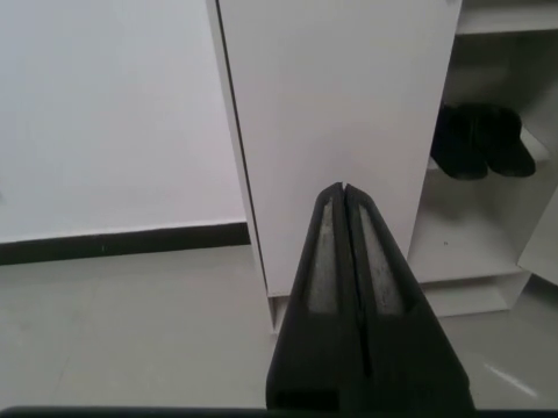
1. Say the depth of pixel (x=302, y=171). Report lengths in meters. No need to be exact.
approx. 0.48 m
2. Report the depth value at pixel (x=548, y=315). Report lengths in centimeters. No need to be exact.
approx. 72 cm
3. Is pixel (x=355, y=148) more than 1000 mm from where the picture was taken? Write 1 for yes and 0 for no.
0
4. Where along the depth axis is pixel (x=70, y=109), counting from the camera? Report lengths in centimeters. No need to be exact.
approx. 70 cm
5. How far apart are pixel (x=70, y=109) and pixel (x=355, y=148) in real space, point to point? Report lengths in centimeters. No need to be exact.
approx. 52 cm
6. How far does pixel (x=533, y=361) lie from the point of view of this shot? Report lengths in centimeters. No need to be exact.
approx. 66 cm
